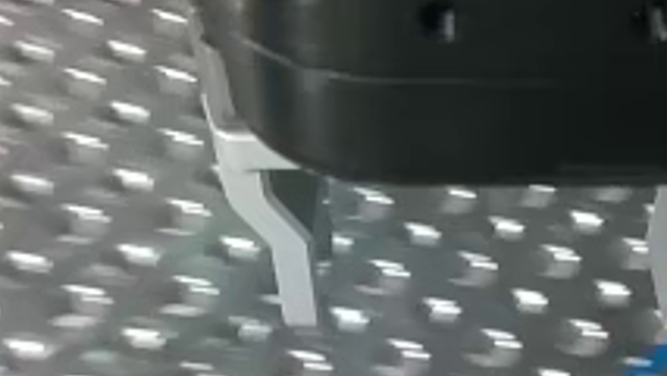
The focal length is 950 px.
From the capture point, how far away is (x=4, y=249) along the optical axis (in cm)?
19.5

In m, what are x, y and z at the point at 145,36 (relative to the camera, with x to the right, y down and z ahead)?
(-0.045, -0.036, 0.238)

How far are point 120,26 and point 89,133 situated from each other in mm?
35

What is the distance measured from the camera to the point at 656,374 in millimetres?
192

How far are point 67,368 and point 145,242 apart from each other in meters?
0.031

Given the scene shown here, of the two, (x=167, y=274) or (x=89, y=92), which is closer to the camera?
(x=167, y=274)

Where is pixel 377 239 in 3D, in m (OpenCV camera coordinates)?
(0.009, 0.011, 0.206)

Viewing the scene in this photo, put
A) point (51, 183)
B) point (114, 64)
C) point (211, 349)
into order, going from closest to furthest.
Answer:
1. point (211, 349)
2. point (51, 183)
3. point (114, 64)

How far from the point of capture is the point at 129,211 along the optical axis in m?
0.204

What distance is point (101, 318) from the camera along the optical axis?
0.614ft

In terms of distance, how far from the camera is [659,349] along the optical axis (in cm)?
19.7

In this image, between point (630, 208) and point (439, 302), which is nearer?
point (439, 302)

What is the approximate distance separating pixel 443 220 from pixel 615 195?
4.4 centimetres

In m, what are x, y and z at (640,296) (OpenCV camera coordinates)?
(0.068, 0.024, 0.205)

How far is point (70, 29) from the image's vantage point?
23.6 cm

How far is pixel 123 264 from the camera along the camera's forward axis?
19.5 centimetres

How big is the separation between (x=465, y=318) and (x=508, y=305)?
11 mm

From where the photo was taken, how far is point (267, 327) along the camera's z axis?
0.189 m

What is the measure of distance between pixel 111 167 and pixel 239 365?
0.055 metres

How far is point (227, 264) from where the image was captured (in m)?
0.198

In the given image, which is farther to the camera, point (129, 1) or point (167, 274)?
point (129, 1)

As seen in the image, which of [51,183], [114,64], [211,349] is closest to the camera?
[211,349]
